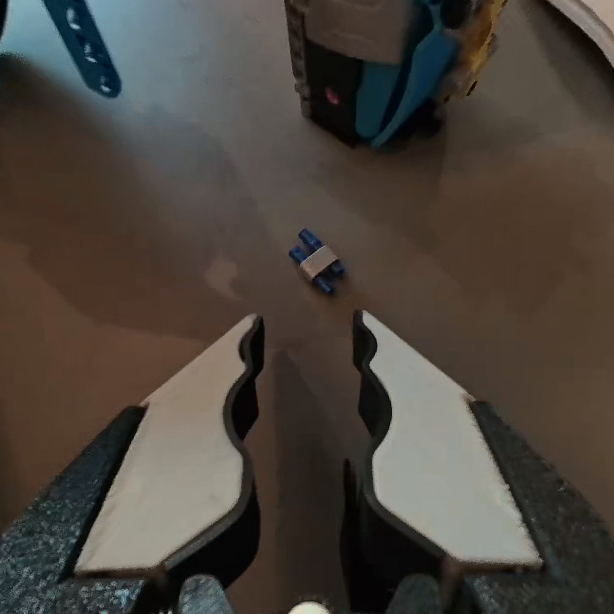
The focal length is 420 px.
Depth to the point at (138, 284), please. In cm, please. 18.1 centimeters
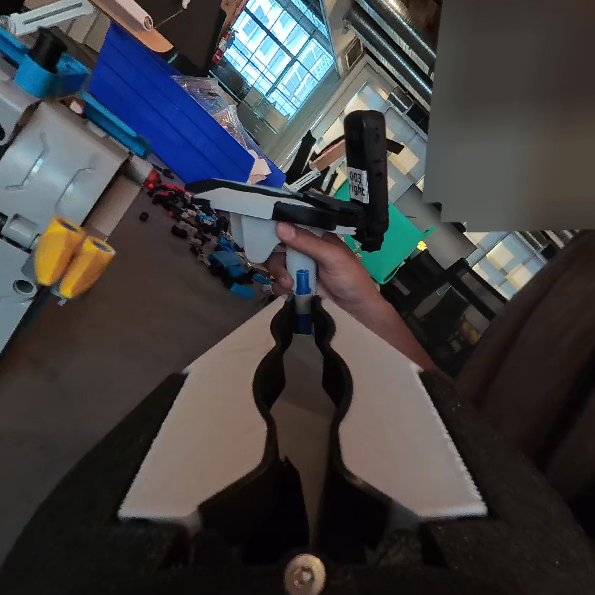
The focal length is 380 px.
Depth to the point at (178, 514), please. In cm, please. 6.0 centimeters
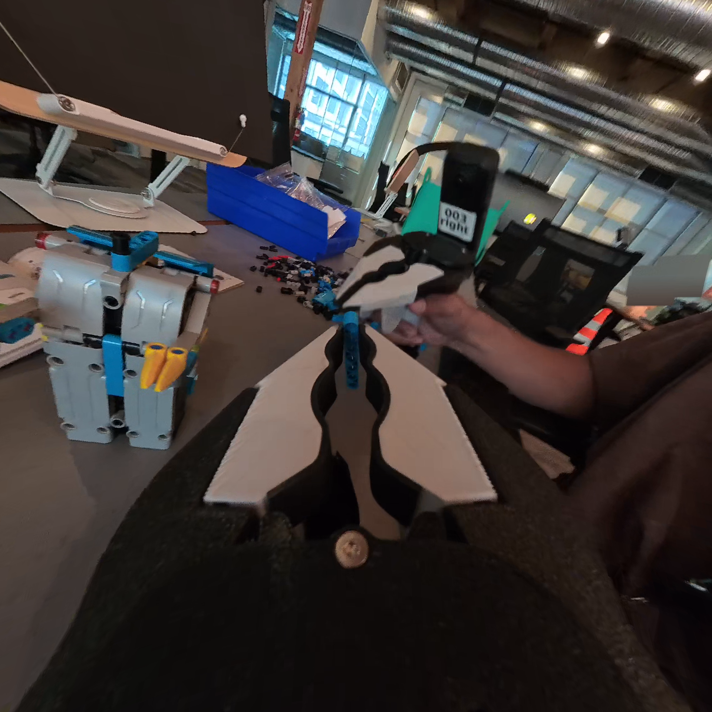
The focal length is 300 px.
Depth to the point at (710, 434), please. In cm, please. 25.1 centimeters
